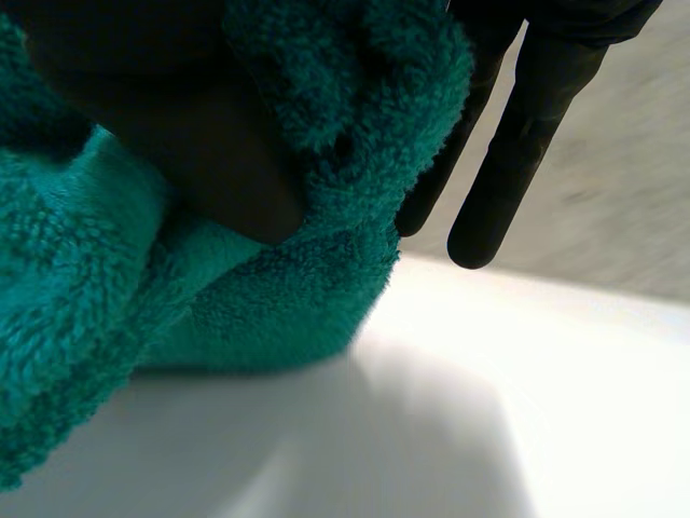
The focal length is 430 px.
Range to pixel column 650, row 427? 21.8 cm
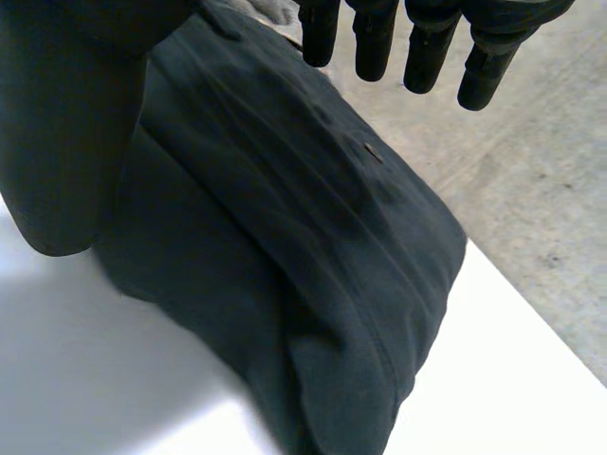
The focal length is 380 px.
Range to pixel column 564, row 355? 51.4 cm
